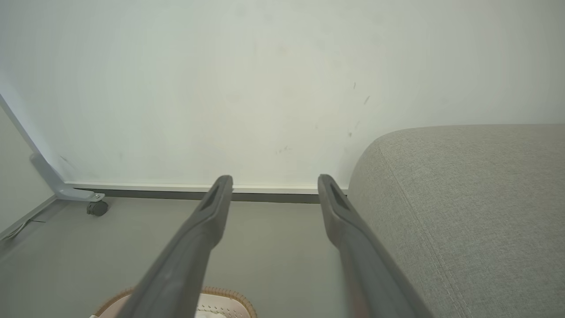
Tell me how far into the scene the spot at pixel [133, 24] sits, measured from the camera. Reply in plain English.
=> Roughly 47.6 cm from the viewpoint.
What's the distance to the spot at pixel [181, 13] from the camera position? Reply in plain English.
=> Maybe 45.3 cm.
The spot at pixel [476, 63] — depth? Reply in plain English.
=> The camera is 43.1 cm from the spot at pixel [476, 63].
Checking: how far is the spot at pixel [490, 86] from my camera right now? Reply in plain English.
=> The depth is 45.0 cm.
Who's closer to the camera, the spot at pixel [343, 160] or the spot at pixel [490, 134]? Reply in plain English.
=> The spot at pixel [490, 134], by the look of it.
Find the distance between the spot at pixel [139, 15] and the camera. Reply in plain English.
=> Roughly 46.3 cm.
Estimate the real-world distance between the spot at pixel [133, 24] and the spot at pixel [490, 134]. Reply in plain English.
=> I'd say 75.3 cm.
